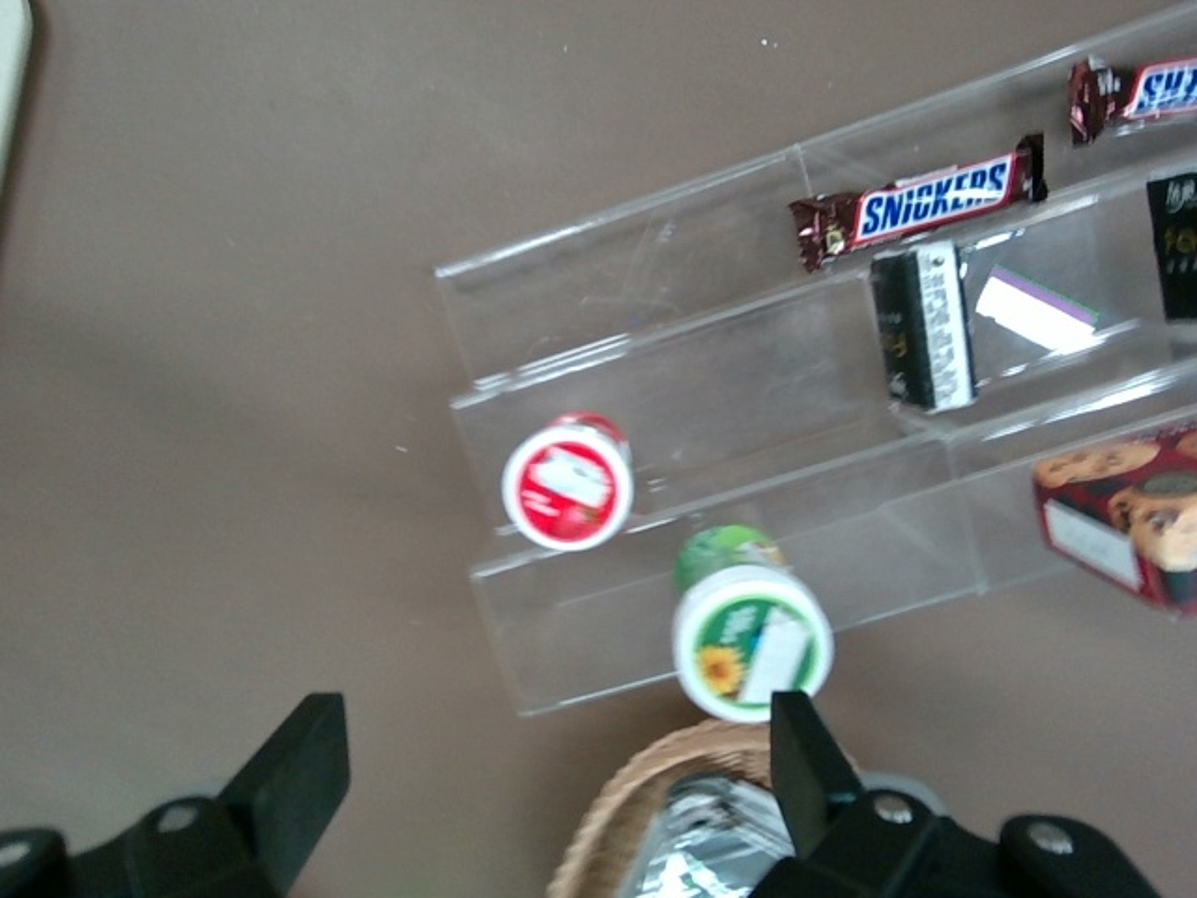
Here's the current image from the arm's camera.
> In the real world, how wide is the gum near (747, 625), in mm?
56
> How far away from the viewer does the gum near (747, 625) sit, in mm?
255
